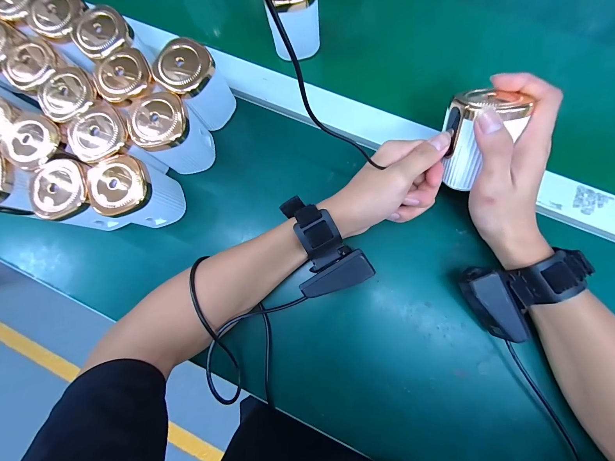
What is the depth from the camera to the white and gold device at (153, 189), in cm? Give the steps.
Edges: (87, 180), (186, 202)
Physical size parallel to the image plane ≈ 10.6 cm
Apparent size = √((186 − 87)² + (202 − 180)²) = 101 px
Focal length ≈ 270 px
Depth = focal length × physical size ÷ apparent size = 270 × 10.6 ÷ 101 = 28.3 cm
